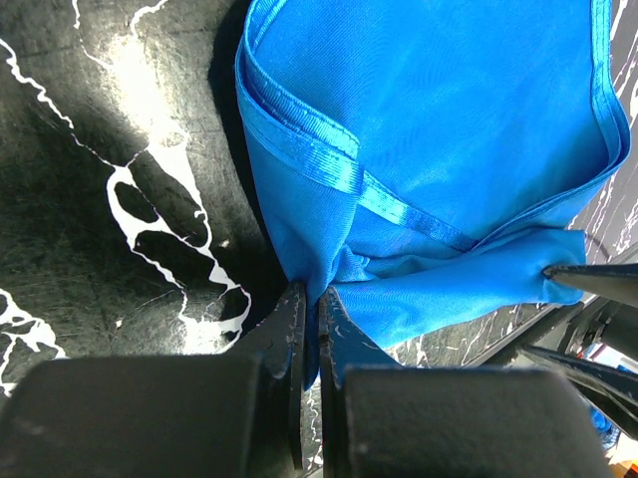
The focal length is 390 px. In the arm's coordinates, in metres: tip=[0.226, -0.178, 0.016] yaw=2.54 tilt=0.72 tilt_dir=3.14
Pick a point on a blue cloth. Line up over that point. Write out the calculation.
Blue cloth: at (431, 138)
Going straight down, the gripper lands at: (302, 282)
Offset right in the picture ≈ 0.063 m
Offset up in the picture ≈ 0.049 m
Picture right, in the arm's axes = (cos(yaw), sin(yaw)) = (cos(2.54), sin(2.54)) = (-0.824, 0.566)
Picture up, in the arm's axes = (-sin(yaw), cos(yaw)) = (-0.566, -0.824)
Move = offset right * picture right + offset up * picture up = 0.063 * (-0.824, 0.566) + 0.049 * (-0.566, -0.824) = (-0.080, -0.005) m
Goal = tip + move = (0.226, -0.178) + (-0.080, -0.005) = (0.146, -0.183) m
Distance to move = sqrt((-0.080)^2 + (-0.005)^2) = 0.080 m
Lined up before moving (within 0.02 m)? 0.080 >= 0.02, so no
